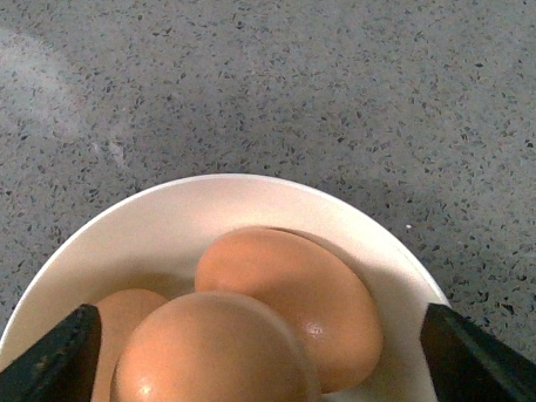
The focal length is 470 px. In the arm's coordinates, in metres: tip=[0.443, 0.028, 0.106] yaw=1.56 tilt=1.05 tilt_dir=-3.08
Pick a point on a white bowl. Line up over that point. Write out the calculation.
White bowl: pixel (148, 242)
Where the gripper would land: (252, 317)
Gap right in the picture ≈ -0.031 m
Gap up in the picture ≈ 0.031 m
Picture right, in the arm's axes = (cos(yaw), sin(yaw)) = (cos(1.56), sin(1.56)) = (0.011, 1.000)
Picture up, in the arm's axes = (-sin(yaw), cos(yaw)) = (-1.000, 0.011)
Move = gap right * picture right + gap up * picture up = -0.031 * (0.011, 1.000) + 0.031 * (-1.000, 0.011) = (-0.031, -0.031) m
Target = tip + move = (0.443, 0.028) + (-0.031, -0.031) = (0.412, -0.003) m
Length of the move = sqrt((-0.031)^2 + (-0.031)^2) = 0.044 m
Already lined up (within 0.02 m)? 0.044 >= 0.02, so no
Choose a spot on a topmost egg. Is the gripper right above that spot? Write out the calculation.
Topmost egg: pixel (276, 266)
Where the gripper would land: (252, 317)
Gap right in the picture ≈ 0.007 m
Gap up in the picture ≈ 0.020 m
Picture right, in the arm's axes = (cos(yaw), sin(yaw)) = (cos(1.56), sin(1.56)) = (0.011, 1.000)
Picture up, in the arm's axes = (-sin(yaw), cos(yaw)) = (-1.000, 0.011)
Move = gap right * picture right + gap up * picture up = 0.007 * (0.011, 1.000) + 0.020 * (-1.000, 0.011) = (-0.020, 0.007) m
Target = tip + move = (0.443, 0.028) + (-0.020, 0.007) = (0.423, 0.035) m
Length of the move = sqrt((-0.020)^2 + 0.007^2) = 0.021 m
Lined up (within 0.02 m)? 0.021 >= 0.02, so no
